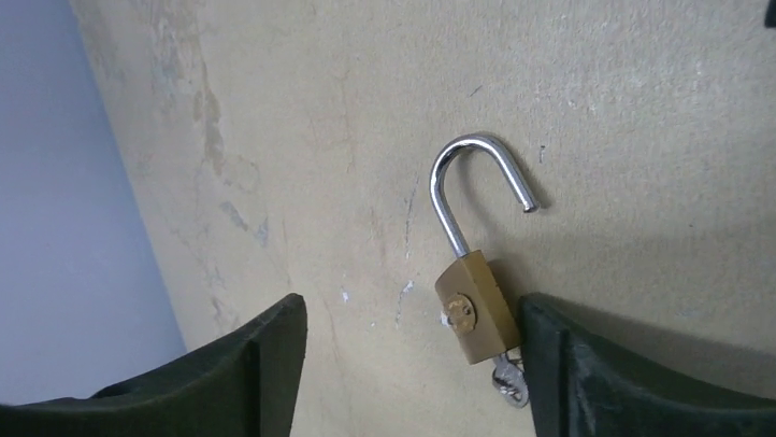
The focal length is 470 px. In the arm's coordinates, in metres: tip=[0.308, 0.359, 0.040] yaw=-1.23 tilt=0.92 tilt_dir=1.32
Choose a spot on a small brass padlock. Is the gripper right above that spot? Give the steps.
Small brass padlock: at (476, 310)
Going straight down, the gripper lands at: (448, 287)
Error right in the image ≈ 0.014 m
Error up in the image ≈ -0.002 m
Image right, in the arm's axes = (cos(yaw), sin(yaw)) = (cos(-1.23), sin(-1.23)) = (0.334, -0.942)
Image up, in the arm's axes = (-sin(yaw), cos(yaw)) = (0.942, 0.334)
Move = error right × image right + error up × image up = 0.014 × (0.334, -0.942) + (-0.002) × (0.942, 0.334) = (0.003, -0.014) m
New position = tip + move = (0.308, 0.359) + (0.003, -0.014) = (0.311, 0.345) m
Length of the move = √(0.003² + (-0.014)²) = 0.014 m
Lined up (within 0.02 m)? 0.014 < 0.02, so yes
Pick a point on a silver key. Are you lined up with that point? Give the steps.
Silver key: at (508, 380)
Going straight down, the gripper lands at: (448, 287)
Error right in the image ≈ 0.020 m
Error up in the image ≈ -0.034 m
Image right, in the arm's axes = (cos(yaw), sin(yaw)) = (cos(-1.23), sin(-1.23)) = (0.334, -0.942)
Image up, in the arm's axes = (-sin(yaw), cos(yaw)) = (0.942, 0.334)
Move = error right × image right + error up × image up = 0.020 × (0.334, -0.942) + (-0.034) × (0.942, 0.334) = (-0.025, -0.030) m
New position = tip + move = (0.308, 0.359) + (-0.025, -0.030) = (0.283, 0.329) m
Length of the move = √((-0.025)² + (-0.030)²) = 0.039 m
Lined up (within 0.02 m)? 0.039 ≥ 0.02, so no
